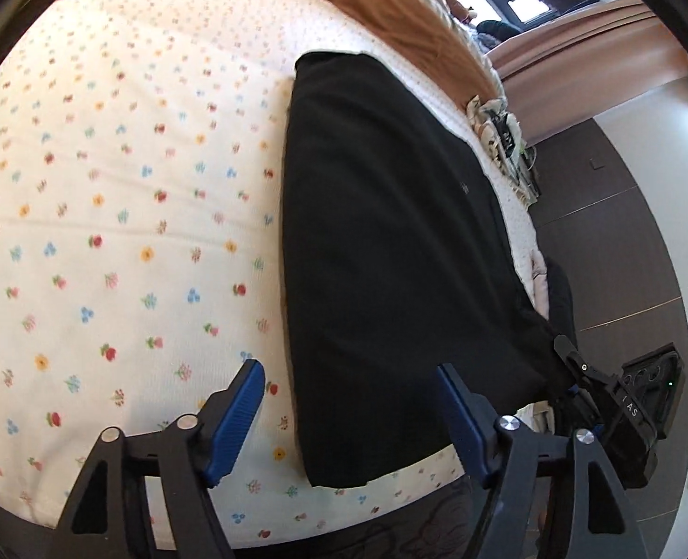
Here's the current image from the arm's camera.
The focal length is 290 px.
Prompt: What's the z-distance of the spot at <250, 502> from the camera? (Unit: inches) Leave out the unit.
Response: 3.5

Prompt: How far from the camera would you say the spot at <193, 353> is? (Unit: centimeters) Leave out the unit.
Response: 10.1

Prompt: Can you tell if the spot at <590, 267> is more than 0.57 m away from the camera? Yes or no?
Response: yes

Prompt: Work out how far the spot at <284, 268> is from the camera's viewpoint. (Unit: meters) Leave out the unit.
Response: 0.146

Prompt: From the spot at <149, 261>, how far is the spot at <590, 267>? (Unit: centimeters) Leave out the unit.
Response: 191.3

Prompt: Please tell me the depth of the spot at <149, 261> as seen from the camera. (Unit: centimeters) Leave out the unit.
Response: 9.9

